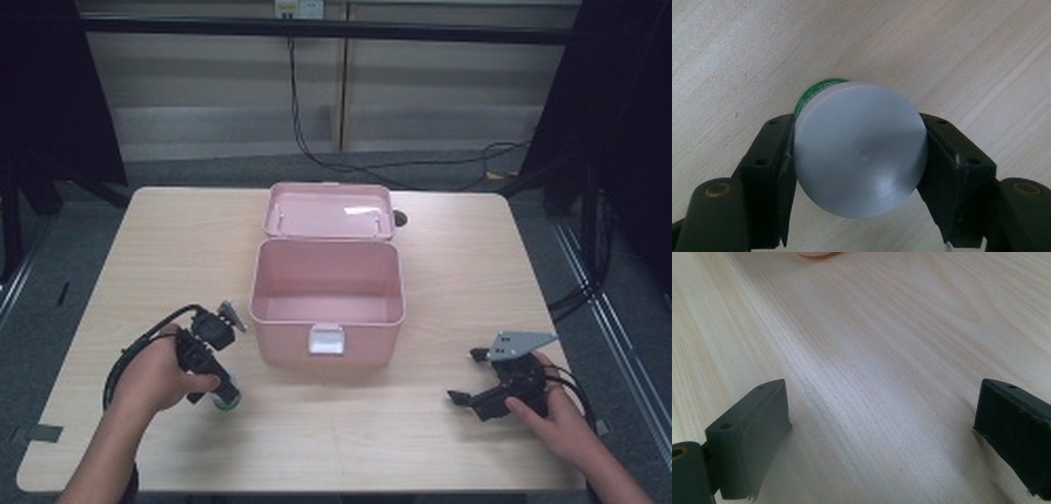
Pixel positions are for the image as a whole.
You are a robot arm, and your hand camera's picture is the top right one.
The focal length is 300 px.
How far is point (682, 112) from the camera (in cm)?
13.0
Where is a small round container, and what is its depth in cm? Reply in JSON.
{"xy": [856, 150], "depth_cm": 8.3}
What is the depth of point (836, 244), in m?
0.15
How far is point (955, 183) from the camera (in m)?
0.07
